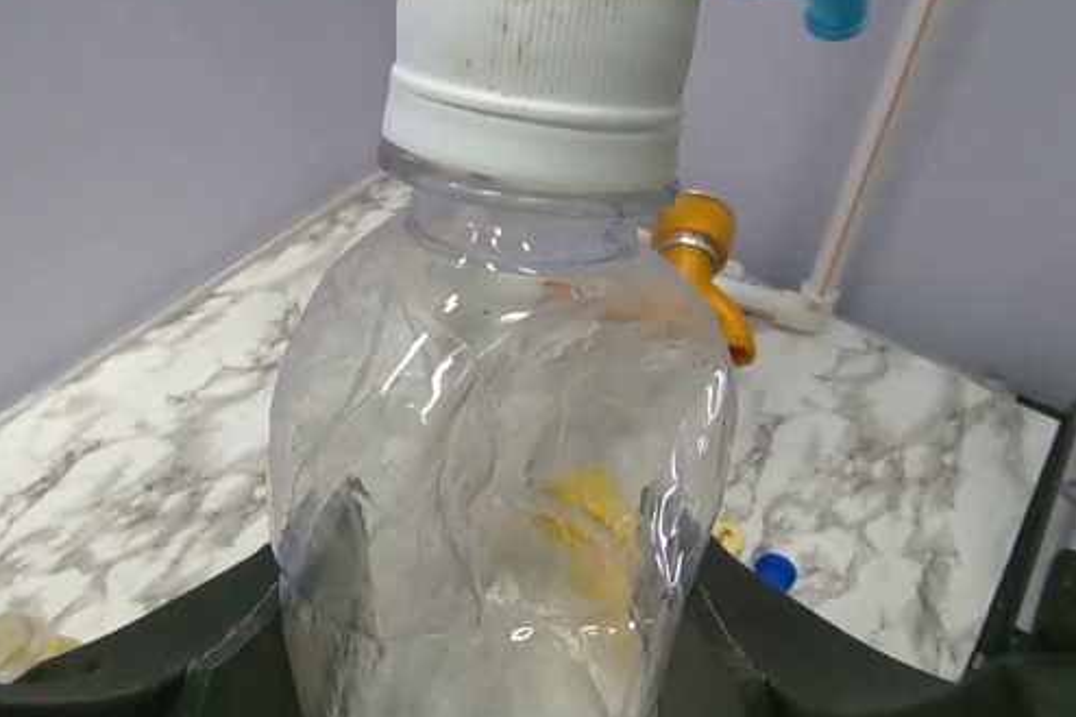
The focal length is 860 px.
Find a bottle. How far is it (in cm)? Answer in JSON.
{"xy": [504, 412], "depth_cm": 8.7}
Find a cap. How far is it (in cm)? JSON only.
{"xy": [543, 42], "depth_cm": 7.4}
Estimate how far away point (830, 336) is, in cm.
81.7
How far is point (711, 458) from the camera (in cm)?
10.0
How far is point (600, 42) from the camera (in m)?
0.075
